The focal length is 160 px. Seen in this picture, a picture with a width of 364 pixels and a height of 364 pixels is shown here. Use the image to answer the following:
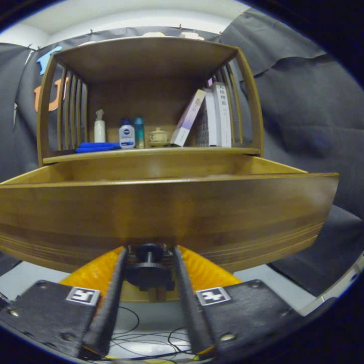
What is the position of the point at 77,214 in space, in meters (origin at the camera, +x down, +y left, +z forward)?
(0.034, 0.095, 0.125)

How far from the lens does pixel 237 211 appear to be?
15.1 centimetres

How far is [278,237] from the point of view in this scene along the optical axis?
0.177 meters

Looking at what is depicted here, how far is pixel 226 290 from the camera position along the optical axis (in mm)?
67

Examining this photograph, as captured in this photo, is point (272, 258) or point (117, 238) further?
point (272, 258)

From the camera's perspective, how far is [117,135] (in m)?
0.636

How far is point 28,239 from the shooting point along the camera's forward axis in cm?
12.2

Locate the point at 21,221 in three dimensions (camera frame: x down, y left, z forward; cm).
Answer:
(5.4, 18.5, 11.4)

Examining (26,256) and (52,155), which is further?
(52,155)

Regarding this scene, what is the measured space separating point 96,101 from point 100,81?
0.117 m

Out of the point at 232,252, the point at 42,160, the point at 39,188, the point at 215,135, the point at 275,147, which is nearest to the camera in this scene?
the point at 39,188

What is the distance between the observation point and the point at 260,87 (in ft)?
2.520

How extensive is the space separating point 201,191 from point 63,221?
0.135m

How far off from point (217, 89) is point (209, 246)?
21.47 inches

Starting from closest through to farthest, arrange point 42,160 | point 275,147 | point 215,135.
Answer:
point 42,160 → point 215,135 → point 275,147

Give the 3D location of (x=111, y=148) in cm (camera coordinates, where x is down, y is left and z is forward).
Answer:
(-13.0, 23.3, 50.0)

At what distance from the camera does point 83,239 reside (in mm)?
133

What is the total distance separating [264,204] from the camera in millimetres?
155

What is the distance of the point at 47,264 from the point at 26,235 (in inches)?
2.35

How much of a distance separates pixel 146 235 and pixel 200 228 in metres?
0.051

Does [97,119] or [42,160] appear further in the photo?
[97,119]

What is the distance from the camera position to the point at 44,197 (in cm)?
11.3

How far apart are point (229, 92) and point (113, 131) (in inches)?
19.84
